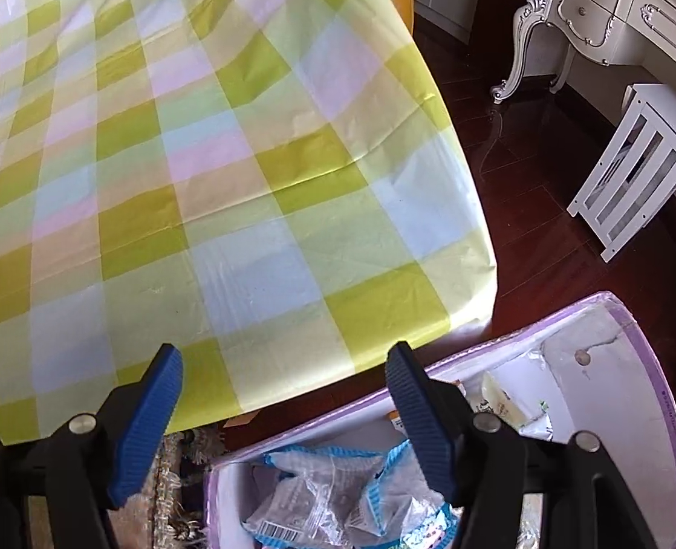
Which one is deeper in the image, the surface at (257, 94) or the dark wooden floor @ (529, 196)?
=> the dark wooden floor @ (529, 196)
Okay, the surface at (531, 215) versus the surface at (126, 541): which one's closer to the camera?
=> the surface at (126, 541)
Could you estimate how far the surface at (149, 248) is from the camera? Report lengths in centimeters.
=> 19.4 centimetres
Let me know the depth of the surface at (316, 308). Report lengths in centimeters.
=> 18.4 centimetres
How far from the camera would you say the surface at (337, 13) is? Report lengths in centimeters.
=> 20.7 centimetres
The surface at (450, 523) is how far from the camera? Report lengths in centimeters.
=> 18.6 centimetres
